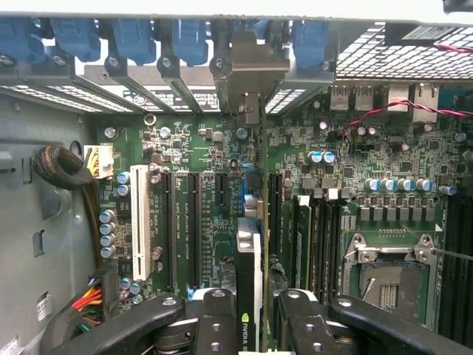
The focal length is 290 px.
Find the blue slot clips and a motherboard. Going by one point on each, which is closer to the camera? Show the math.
Blue slot clips: pixel (134, 38), depth ≈ 9.7 cm
Motherboard: pixel (222, 186), depth ≈ 21.7 cm
Compare the depths: 9.7 < 21.7
Closer to the camera: blue slot clips
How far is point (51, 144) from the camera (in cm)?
17.7
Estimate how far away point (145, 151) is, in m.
0.221
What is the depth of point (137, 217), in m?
0.217
